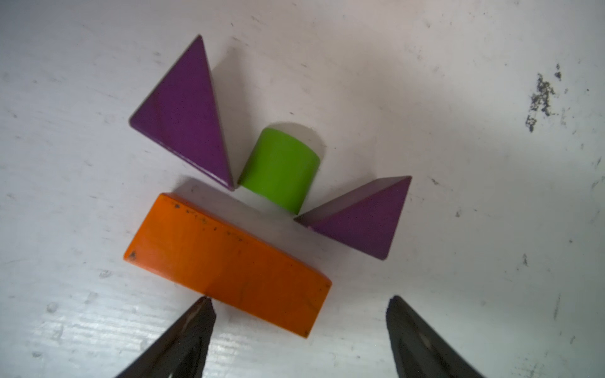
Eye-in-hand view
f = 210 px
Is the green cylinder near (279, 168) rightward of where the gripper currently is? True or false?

False.

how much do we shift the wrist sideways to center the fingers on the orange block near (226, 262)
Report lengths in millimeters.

34 mm to the left.

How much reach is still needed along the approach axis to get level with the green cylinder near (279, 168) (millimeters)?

30 mm.

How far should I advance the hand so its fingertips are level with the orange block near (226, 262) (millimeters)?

8 mm.

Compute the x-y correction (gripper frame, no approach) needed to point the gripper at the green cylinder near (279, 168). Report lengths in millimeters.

10 mm to the left / 51 mm up.

